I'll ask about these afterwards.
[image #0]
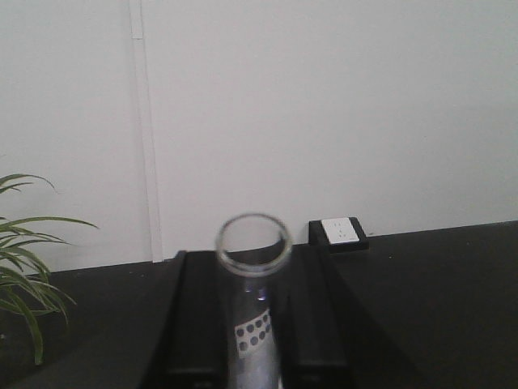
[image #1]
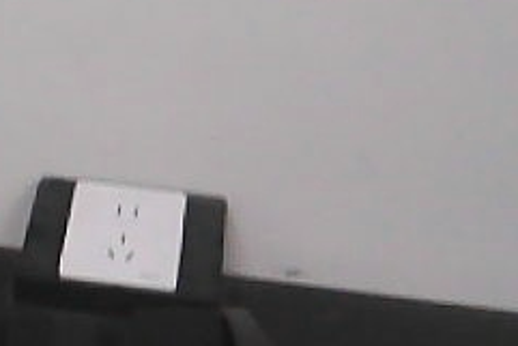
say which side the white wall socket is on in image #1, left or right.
left

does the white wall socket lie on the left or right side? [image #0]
right

